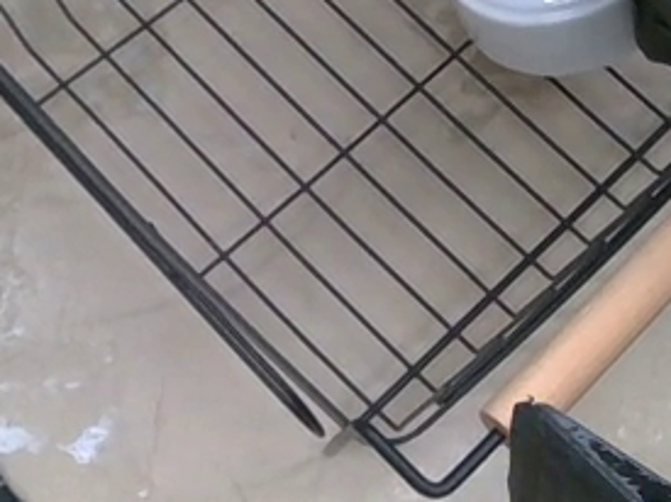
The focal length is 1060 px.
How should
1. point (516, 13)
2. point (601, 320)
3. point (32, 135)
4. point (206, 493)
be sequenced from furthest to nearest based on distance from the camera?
point (32, 135) → point (206, 493) → point (516, 13) → point (601, 320)

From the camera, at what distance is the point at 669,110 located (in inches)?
21.70

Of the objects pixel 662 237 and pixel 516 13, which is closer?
pixel 662 237

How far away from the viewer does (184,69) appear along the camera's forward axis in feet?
1.764

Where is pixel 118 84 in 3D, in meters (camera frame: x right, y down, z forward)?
(-0.111, -0.085, 0.532)

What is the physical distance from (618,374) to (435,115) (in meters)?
0.157

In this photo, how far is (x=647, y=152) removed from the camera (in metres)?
0.541

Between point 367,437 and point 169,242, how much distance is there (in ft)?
0.458

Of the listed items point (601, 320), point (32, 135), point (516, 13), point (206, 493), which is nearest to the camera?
point (601, 320)

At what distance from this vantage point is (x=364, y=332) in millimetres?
509

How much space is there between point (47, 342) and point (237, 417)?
97mm

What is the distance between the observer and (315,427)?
1.614 feet

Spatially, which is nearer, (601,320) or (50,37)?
(601,320)

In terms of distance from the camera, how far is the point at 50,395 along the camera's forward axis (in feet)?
1.597

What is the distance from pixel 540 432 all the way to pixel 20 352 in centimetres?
40.1

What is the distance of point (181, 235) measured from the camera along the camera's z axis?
51.5cm

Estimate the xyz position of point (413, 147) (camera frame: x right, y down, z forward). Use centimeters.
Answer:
(3.9, -5.2, 53.4)

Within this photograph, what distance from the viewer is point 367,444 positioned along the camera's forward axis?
498 mm

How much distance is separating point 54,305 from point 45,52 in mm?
133

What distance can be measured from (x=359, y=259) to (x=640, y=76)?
0.178 m

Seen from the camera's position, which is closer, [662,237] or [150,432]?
[662,237]

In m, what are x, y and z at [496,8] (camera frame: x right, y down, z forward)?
(0.068, -0.103, 0.450)

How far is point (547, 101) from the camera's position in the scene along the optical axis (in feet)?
1.802
